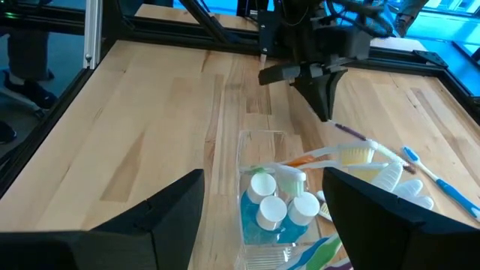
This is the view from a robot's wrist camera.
Query: Shifting my gaze from the white cap at (272, 210) to the pale blue toothbrush at (462, 202) in this shot, do my eyes move right or left?
(A) left
(B) right
Result: B
Query: If the aim is to nudge the pale blue toothbrush at (462, 202) so it ends up nearer the white cap at (272, 210), should the gripper contact the pale blue toothbrush at (462, 202) on its left or right side from the camera's perspective?
(A) right
(B) left
Result: A
